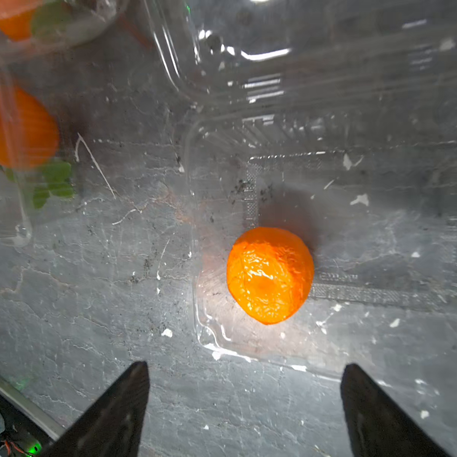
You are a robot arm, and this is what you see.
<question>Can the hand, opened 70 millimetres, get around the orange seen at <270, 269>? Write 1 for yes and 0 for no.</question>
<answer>1</answer>
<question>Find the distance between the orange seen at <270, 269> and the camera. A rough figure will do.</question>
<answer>Roughly 151 millimetres</answer>
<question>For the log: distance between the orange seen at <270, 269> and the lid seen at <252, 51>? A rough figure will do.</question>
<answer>Roughly 139 millimetres</answer>
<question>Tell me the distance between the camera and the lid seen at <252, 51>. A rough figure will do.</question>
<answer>Roughly 177 millimetres</answer>
